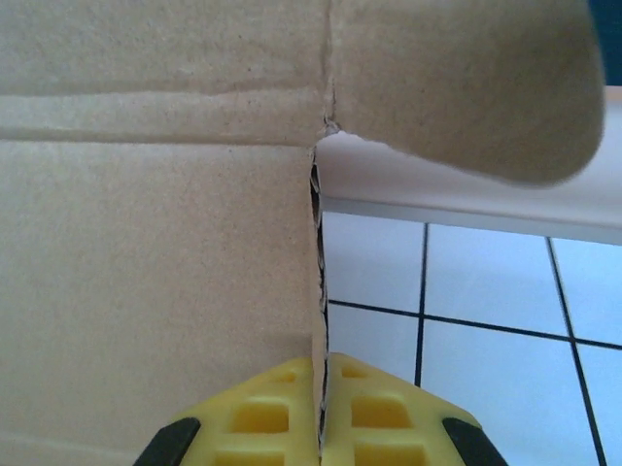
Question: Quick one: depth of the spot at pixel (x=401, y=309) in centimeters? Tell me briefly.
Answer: Looks like 28.4 cm.

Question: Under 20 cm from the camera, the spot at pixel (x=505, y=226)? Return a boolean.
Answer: false

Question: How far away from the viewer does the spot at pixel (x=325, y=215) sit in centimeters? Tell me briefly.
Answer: The spot at pixel (x=325, y=215) sits about 35.9 cm away.

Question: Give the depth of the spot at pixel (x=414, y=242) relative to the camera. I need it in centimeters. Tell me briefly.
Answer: I'd say 32.8 cm.

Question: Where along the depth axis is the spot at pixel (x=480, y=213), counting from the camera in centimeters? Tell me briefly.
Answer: Somewhere near 34.9 cm.

